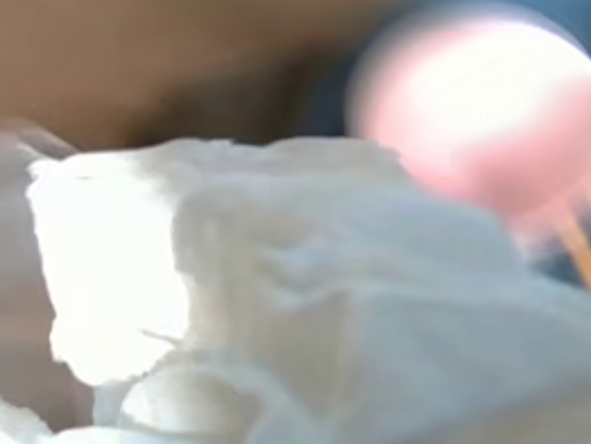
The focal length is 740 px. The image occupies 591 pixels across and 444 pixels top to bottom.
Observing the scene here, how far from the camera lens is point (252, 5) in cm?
36.3

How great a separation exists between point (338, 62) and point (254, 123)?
0.158ft

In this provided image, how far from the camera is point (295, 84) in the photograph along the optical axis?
34.3 cm

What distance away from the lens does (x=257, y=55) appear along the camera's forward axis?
1.154 ft

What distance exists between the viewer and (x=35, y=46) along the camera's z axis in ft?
1.194

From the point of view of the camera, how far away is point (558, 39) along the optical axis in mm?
240

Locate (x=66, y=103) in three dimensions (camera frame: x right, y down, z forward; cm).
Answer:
(-10.9, -5.6, 35.0)

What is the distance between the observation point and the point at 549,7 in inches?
12.47

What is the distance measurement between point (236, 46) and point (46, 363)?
170mm

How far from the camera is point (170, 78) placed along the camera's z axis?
0.351 metres

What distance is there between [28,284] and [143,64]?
119 mm

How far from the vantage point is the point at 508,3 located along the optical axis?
1.030 feet

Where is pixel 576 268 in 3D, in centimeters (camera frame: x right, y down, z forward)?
(10.0, 1.7, 27.1)

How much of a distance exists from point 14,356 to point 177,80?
147 millimetres

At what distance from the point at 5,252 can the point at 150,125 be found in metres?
0.089

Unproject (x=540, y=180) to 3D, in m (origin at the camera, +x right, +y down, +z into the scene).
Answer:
(0.071, -0.012, 0.225)

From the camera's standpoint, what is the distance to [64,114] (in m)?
0.348
